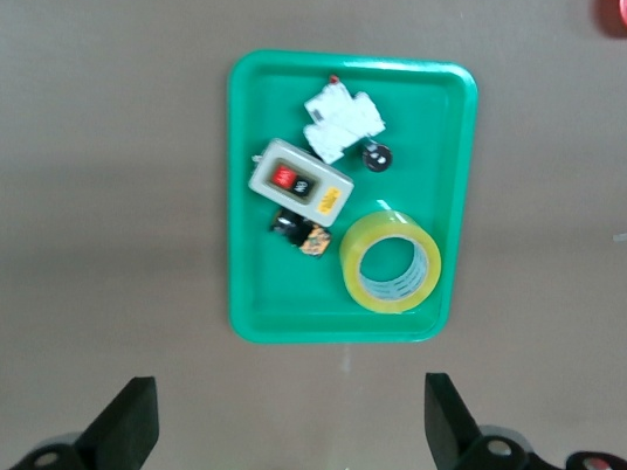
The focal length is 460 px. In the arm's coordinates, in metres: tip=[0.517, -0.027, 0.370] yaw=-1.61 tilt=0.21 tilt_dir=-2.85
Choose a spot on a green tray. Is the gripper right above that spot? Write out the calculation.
Green tray: pixel (290, 297)
Going straight down, the gripper lands at: (290, 186)
Gap right in the picture ≈ -0.005 m
Gap up in the picture ≈ -0.151 m
Picture right, in the arm's axes = (cos(yaw), sin(yaw)) = (cos(-1.61), sin(-1.61)) = (-0.039, -0.999)
Picture up, in the arm's axes = (-sin(yaw), cos(yaw)) = (0.999, -0.039)
Move = gap right × picture right + gap up × picture up = -0.005 × (-0.039, -0.999) + (-0.151) × (0.999, -0.039) = (-0.151, 0.011) m
New position = tip + move = (0.517, -0.027) + (-0.151, 0.011) = (0.366, -0.016) m
Length of the move = √((-0.151)² + 0.011²) = 0.151 m
Lined up (within 0.02 m)? 0.151 ≥ 0.02, so no
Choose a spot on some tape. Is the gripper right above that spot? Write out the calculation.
Tape: pixel (397, 295)
Going straight down, the gripper lands at: (290, 186)
Gap right in the picture ≈ 0.120 m
Gap up in the picture ≈ -0.139 m
Picture right, in the arm's axes = (cos(yaw), sin(yaw)) = (cos(-1.61), sin(-1.61)) = (-0.039, -0.999)
Picture up, in the arm's axes = (-sin(yaw), cos(yaw)) = (0.999, -0.039)
Move = gap right × picture right + gap up × picture up = 0.120 × (-0.039, -0.999) + (-0.139) × (0.999, -0.039) = (-0.144, -0.114) m
New position = tip + move = (0.517, -0.027) + (-0.144, -0.114) = (0.373, -0.141) m
Length of the move = √((-0.144)² + (-0.114)²) = 0.184 m
Lined up (within 0.02 m)? 0.184 ≥ 0.02, so no
